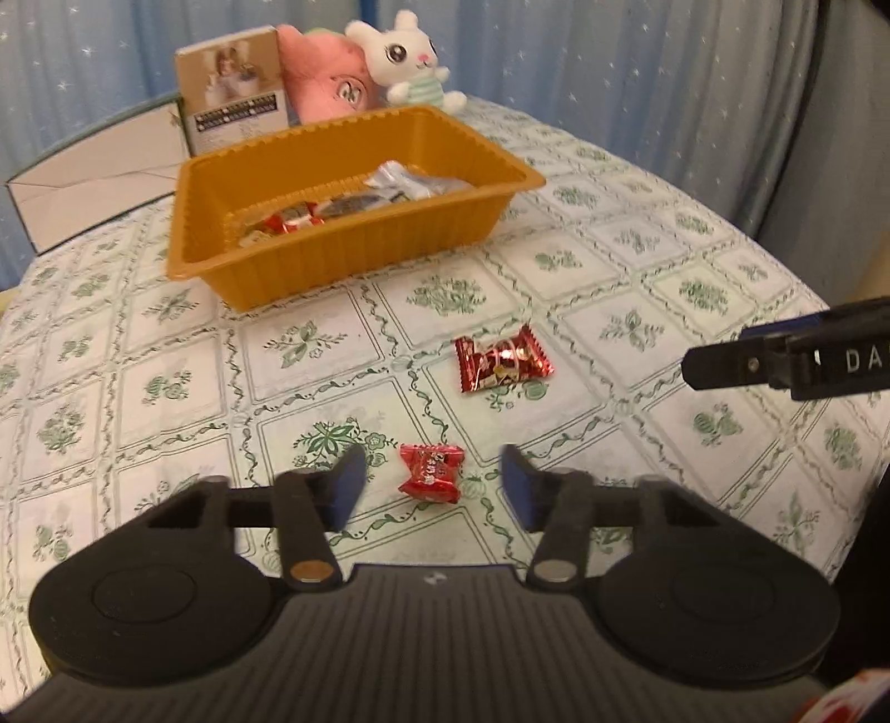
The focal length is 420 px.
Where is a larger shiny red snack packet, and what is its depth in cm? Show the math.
Pixel: (502, 357)
Edge pixels: (458, 366), (543, 350)
Span in pixels = sqrt((543 - 458)**2 + (366 - 350)**2) = 86 px
True span ~ 5.0 cm
Distance from the camera = focal length * true span / span in pixels = 420 * 5.0 / 86 = 24.4 cm
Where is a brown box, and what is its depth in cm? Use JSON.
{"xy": [233, 94], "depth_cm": 40.2}
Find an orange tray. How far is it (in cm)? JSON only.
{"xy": [267, 267], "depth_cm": 24.8}
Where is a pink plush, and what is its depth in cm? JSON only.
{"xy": [326, 75], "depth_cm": 45.2}
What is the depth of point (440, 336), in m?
0.259
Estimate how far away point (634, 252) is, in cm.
32.8
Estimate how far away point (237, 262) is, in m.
0.218
